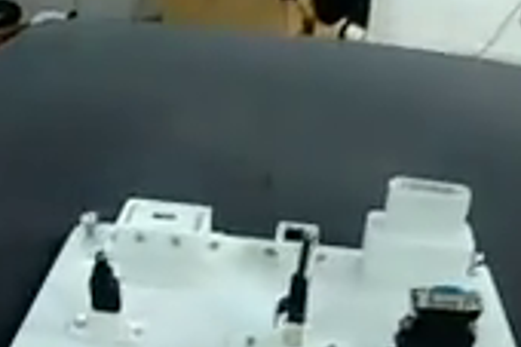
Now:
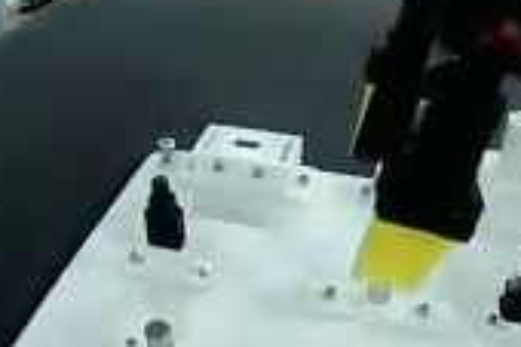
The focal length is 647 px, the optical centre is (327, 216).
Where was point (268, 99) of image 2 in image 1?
[175, 173]
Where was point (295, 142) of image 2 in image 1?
[206, 212]
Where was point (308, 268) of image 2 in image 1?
[229, 322]
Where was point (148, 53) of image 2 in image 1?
[56, 130]
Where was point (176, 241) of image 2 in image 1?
[114, 305]
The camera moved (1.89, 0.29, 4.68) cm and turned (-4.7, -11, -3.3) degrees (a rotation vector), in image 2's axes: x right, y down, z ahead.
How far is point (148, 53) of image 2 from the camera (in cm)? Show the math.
Same point in image 1: (56, 130)
Lens distortion: too large to triangulate
Depth by eye ~ 48.0 cm
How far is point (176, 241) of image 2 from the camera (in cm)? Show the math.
Same point in image 1: (114, 305)
Lens distortion: too large to triangulate
Depth by eye ~ 26.3 cm
